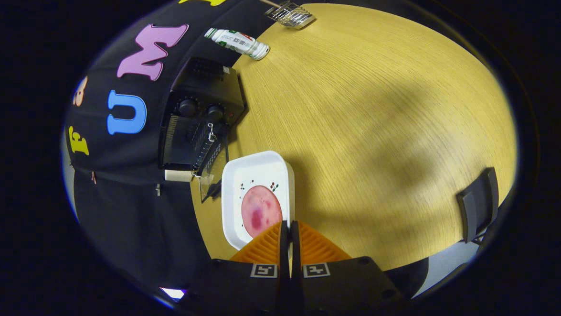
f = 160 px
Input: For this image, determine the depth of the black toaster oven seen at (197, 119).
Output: The picture puts the black toaster oven seen at (197, 119) at a depth of 31.0 centimeters.
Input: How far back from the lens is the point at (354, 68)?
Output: The range from the camera to the point at (354, 68) is 17.6 centimeters.
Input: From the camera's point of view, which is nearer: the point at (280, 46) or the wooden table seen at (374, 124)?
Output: Between the wooden table seen at (374, 124) and the point at (280, 46), the nearer to the camera turns out to be the wooden table seen at (374, 124).
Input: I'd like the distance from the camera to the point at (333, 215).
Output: Measured from the camera, the point at (333, 215) is 19.6 centimeters away.
